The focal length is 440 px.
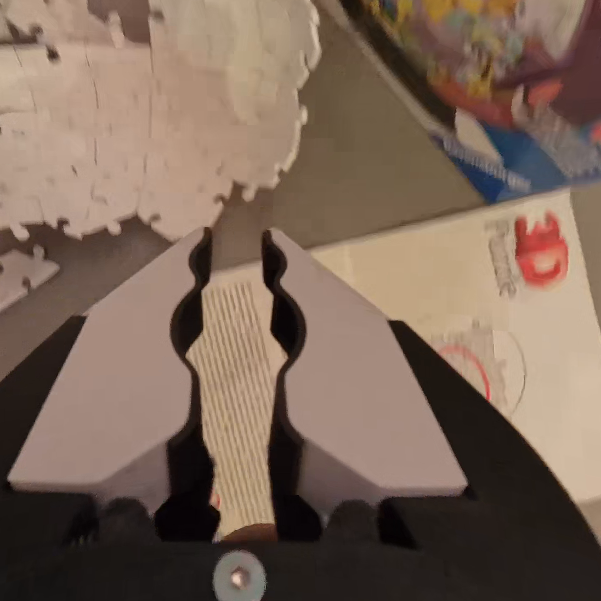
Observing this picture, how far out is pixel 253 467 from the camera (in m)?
0.224

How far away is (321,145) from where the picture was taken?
21.3 cm

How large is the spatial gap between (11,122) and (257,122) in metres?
0.117

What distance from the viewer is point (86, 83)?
0.614ft

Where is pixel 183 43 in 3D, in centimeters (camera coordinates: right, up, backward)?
(-5.0, 10.9, -17.4)

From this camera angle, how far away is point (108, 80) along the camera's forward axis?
0.187 m

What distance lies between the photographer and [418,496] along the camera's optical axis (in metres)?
0.067

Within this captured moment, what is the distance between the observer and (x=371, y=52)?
20.2 centimetres

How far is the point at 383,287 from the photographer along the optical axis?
22.1 cm

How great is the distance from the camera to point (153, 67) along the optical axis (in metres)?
0.186

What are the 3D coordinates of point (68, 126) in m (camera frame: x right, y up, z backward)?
(-0.107, 0.081, -0.186)

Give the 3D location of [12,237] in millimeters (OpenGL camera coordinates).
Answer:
(-144, 32, -200)

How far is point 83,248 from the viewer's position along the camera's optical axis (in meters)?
0.204
